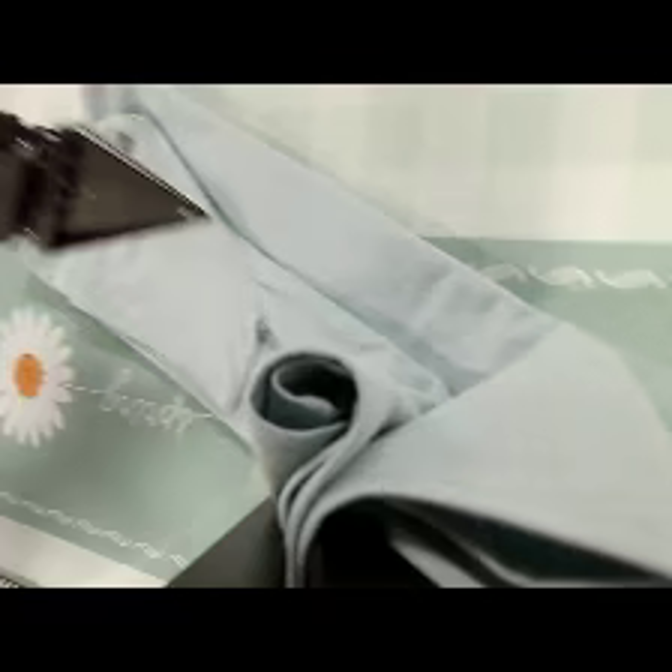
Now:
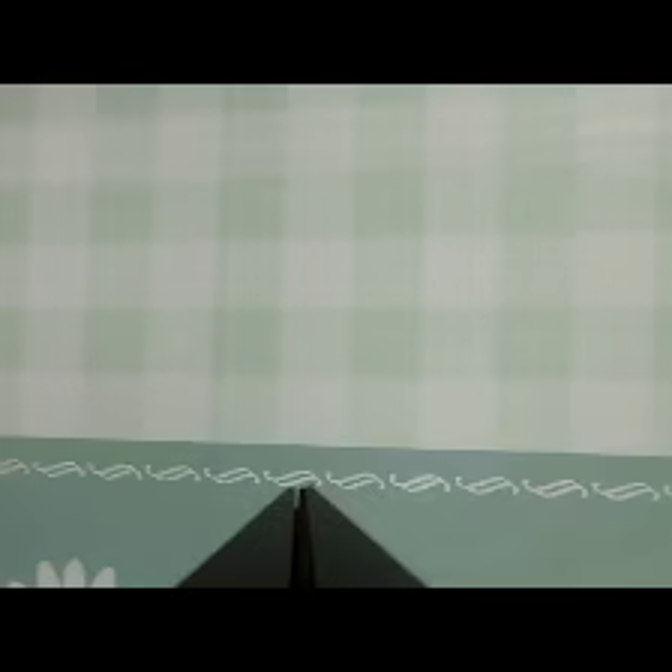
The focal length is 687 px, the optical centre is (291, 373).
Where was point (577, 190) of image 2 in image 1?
out of view
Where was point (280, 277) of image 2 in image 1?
out of view
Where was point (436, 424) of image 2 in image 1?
out of view
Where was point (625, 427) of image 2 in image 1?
out of view
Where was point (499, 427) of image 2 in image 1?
out of view
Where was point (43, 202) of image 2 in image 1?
out of view
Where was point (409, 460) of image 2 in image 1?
out of view
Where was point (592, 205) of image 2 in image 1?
out of view
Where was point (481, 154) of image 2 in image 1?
out of view
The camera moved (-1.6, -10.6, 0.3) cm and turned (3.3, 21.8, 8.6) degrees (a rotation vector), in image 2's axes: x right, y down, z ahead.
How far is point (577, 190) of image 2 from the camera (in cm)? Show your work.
Match in image 1: out of view, so can't triangulate
Estimated depth ≈ 38.5 cm
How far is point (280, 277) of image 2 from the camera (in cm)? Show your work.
Match in image 1: out of view, so can't triangulate
Estimated depth ≈ 41.1 cm
